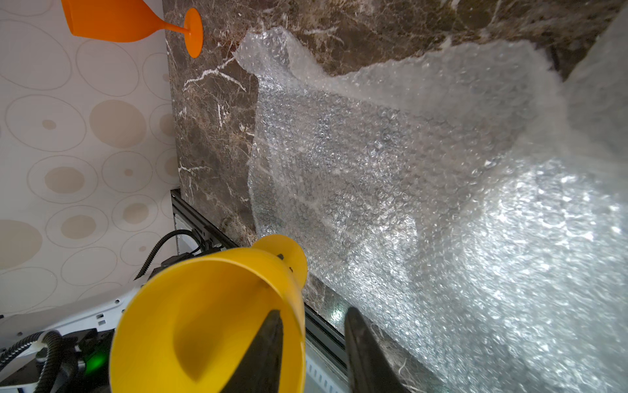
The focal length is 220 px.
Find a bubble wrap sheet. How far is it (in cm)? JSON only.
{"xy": [439, 172], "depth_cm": 20.0}
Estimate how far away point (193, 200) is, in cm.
57.7
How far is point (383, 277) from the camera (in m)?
0.261
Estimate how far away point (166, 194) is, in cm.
65.6
